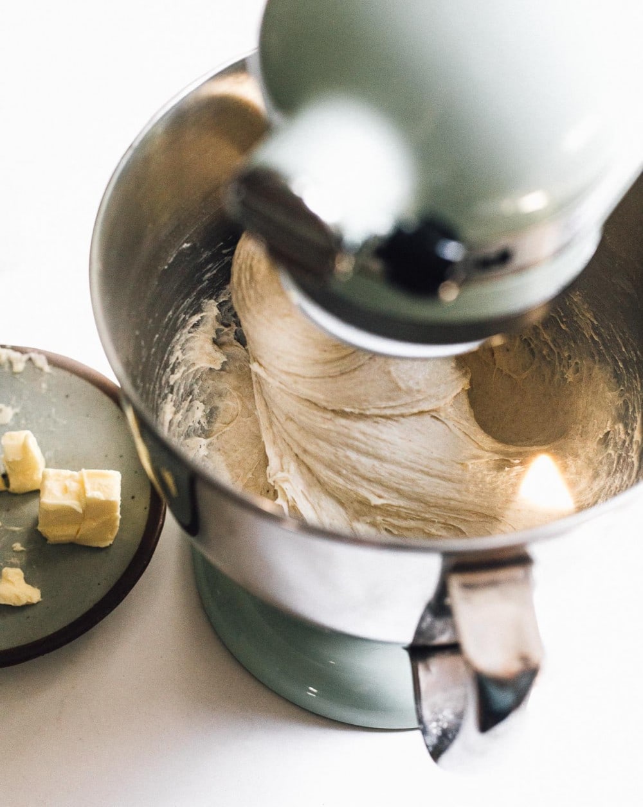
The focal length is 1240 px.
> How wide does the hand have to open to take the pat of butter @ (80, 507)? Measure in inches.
The pat of butter @ (80, 507): about 1.4 in.
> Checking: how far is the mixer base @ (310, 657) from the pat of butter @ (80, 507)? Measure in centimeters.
About 12.0 cm, straight-line.
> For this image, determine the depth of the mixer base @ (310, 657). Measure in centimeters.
Roughly 53.9 cm from the viewpoint.
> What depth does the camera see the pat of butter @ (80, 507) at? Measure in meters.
That's 0.545 m.
